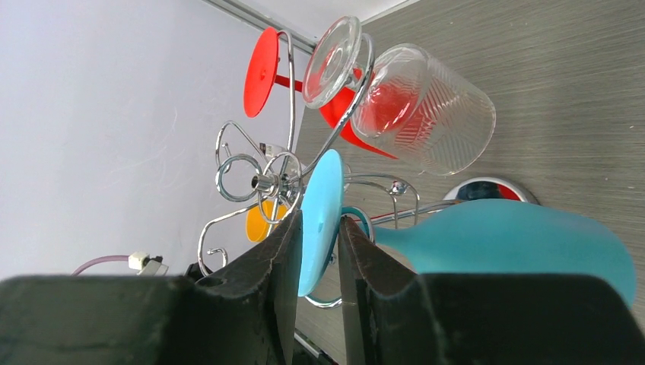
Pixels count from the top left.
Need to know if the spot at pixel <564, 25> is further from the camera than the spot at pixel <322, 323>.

No

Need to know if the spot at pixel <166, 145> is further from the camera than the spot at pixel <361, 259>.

Yes

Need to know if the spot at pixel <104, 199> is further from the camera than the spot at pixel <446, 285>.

Yes

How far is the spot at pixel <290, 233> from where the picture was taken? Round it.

0.12 m

